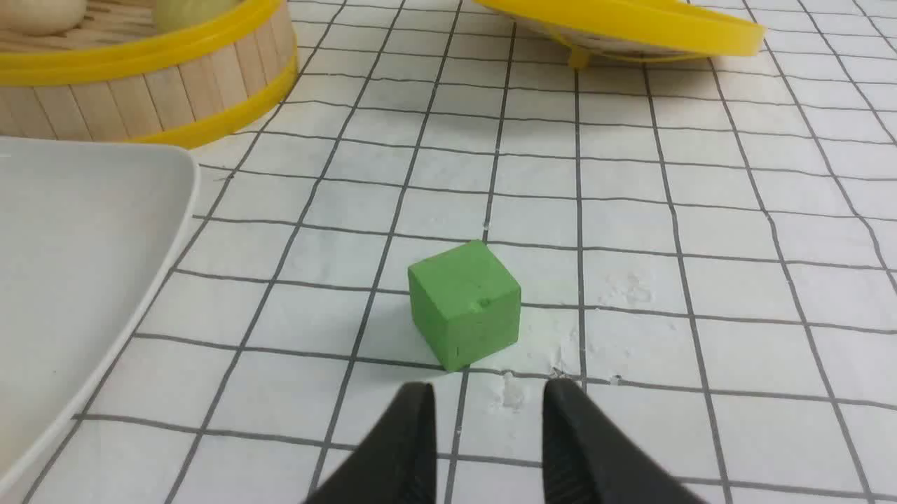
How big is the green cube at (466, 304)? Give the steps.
Real size: about 4.7 cm
Opposite edges: (441, 252), (490, 354)
Apparent size = sqrt((490 - 441)^2 + (354 - 252)^2) = 113 px
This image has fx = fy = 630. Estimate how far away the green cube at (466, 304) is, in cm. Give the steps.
Depth = focal length * real size / apparent size = 630 * 4.7 / 113 = 26.2 cm
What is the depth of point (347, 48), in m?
0.478
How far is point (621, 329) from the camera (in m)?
0.278
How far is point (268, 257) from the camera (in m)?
0.312
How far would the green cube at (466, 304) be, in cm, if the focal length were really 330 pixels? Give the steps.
Depth = focal length * real size / apparent size = 330 * 4.7 / 113 = 13.7 cm
